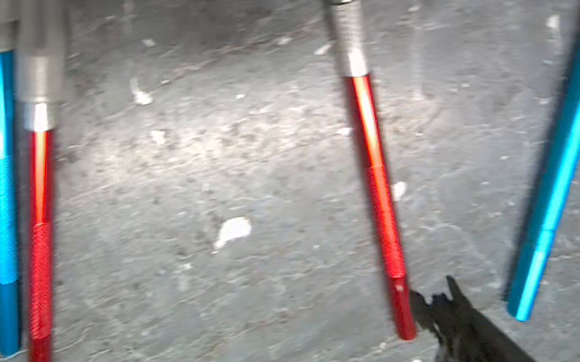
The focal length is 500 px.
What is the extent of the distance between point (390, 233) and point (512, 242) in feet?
0.158

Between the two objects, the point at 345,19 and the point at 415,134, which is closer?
the point at 345,19

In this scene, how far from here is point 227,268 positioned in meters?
0.167

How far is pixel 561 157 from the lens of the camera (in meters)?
0.168

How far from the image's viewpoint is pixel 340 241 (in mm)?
171

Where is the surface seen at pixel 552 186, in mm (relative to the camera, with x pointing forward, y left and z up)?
(173, -79, 1)

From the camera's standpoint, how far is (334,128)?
0.493ft

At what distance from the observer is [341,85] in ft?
0.470

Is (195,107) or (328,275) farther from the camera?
(328,275)

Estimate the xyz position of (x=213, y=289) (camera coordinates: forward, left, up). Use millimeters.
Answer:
(170, 26, -31)

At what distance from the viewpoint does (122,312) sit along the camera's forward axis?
166 millimetres

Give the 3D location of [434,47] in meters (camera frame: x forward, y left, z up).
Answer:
(0.144, -0.040, 0.036)

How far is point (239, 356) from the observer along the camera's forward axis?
0.612ft

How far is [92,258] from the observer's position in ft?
0.505

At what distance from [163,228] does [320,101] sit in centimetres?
5.9

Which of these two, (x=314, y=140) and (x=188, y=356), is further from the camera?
(x=188, y=356)

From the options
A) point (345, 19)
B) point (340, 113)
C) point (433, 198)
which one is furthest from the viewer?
point (433, 198)

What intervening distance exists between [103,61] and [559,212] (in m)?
0.146

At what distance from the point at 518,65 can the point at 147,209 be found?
115 millimetres

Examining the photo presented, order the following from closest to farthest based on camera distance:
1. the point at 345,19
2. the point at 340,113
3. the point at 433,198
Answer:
the point at 345,19, the point at 340,113, the point at 433,198

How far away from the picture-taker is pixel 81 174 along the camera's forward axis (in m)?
0.139

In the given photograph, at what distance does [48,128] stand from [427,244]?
12.3cm
